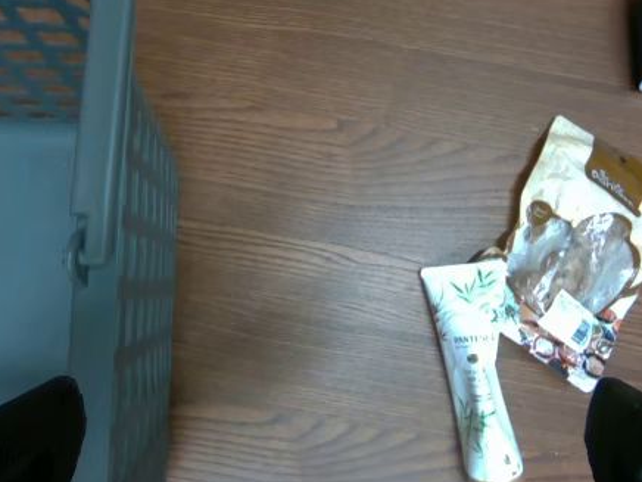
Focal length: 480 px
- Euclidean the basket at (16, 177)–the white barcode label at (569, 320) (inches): 21
